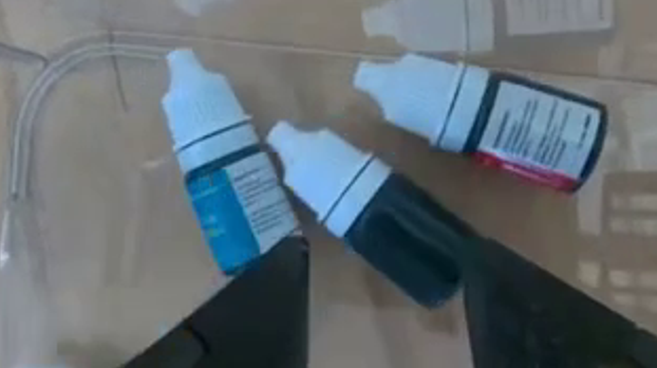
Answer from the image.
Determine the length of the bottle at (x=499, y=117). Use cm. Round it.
5
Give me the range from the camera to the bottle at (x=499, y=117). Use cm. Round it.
13
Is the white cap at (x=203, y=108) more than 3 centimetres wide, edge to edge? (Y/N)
N.
